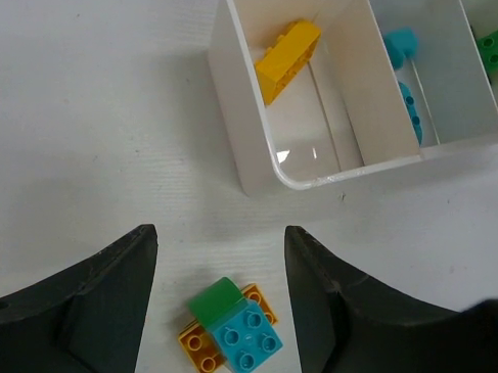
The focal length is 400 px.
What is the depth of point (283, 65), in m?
0.291
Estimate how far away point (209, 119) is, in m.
0.305
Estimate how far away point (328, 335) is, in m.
0.084
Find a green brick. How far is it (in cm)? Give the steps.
Pixel: (222, 296)
Opposite edges: (195, 316), (237, 288)
Apparent size = √((237 − 195)² + (316 − 288)²) = 50 px
Actual size ≈ 3.1 cm
Distance from the camera = focal length × actual size ÷ apparent size = 400 × 3.1 ÷ 50 = 24.8 cm
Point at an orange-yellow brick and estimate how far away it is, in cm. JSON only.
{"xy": [283, 59], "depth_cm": 29.2}
